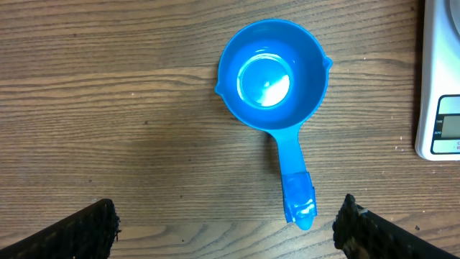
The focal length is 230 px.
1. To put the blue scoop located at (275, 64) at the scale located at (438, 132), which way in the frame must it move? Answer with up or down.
down
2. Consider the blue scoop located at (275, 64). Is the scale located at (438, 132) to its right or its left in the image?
right
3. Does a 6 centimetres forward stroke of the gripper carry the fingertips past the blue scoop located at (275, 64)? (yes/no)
no
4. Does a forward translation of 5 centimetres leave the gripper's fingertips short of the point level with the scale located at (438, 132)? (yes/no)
yes
